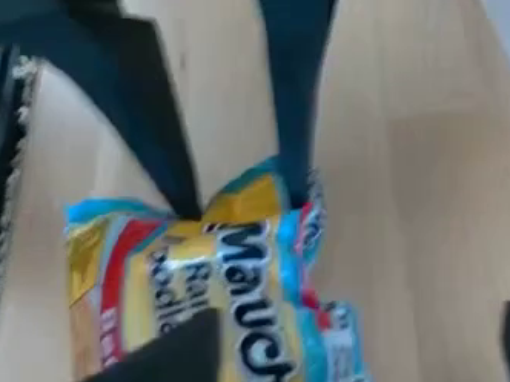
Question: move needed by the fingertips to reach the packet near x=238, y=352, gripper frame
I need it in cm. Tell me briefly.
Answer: Roughly 3.2 cm to the left, 2.2 cm down and 2.4 cm forward.

